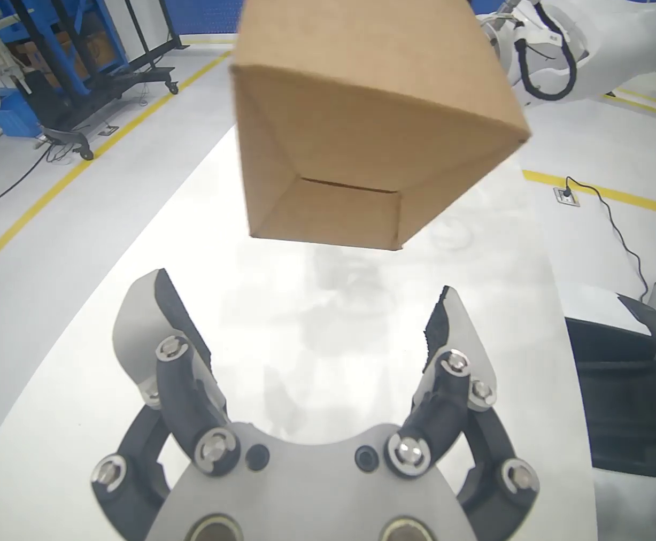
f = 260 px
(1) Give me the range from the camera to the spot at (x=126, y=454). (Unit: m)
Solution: 0.066 metres
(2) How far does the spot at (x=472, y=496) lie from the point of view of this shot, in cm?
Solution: 6.4 centimetres
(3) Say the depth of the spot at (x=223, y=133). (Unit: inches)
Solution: 66.1 inches
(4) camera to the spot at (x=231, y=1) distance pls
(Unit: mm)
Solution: 2379 millimetres
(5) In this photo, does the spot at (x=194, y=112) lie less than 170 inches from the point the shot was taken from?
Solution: Yes
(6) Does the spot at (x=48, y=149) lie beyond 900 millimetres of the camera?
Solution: Yes
